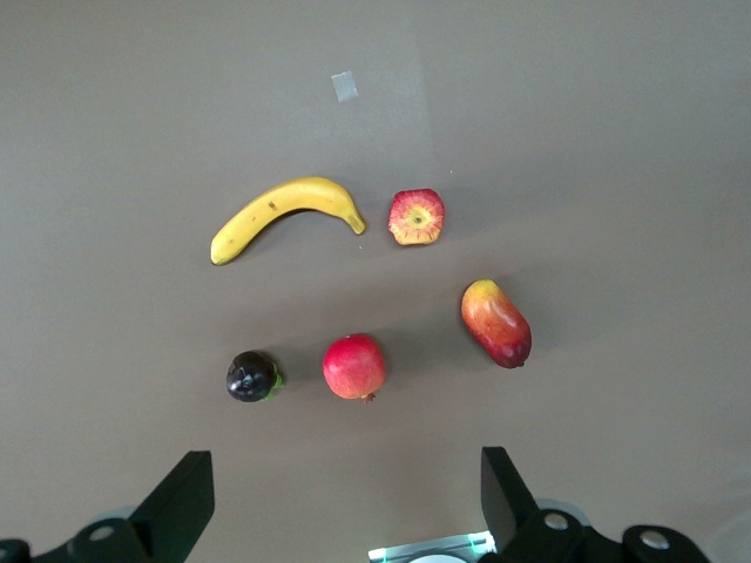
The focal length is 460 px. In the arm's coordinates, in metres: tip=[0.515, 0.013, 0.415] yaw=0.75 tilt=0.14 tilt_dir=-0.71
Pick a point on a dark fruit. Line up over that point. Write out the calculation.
Dark fruit: at (251, 377)
Spot straight below the gripper: (365, 260)
Error right in the image ≈ -0.140 m
Error up in the image ≈ -0.132 m
Image right, in the arm's axes = (cos(yaw), sin(yaw)) = (cos(0.75), sin(0.75)) = (0.732, 0.682)
Image up, in the arm's axes = (-sin(yaw), cos(yaw)) = (-0.682, 0.732)
Move = error right × image right + error up × image up = -0.140 × (0.732, 0.682) + (-0.132) × (-0.682, 0.732) = (-0.012, -0.192) m
Goal = tip + move = (0.515, 0.013) + (-0.012, -0.192) = (0.503, -0.179) m
Length of the move = √((-0.012)² + (-0.192)²) = 0.192 m
Lined up before moving (within 0.02 m)? 0.192 ≥ 0.02, so no
